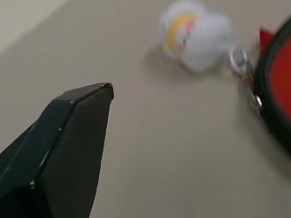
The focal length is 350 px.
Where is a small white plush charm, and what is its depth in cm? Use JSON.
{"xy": [194, 36], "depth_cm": 25.5}
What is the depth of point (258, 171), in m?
0.20
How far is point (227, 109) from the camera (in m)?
0.24
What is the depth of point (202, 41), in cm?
25.3
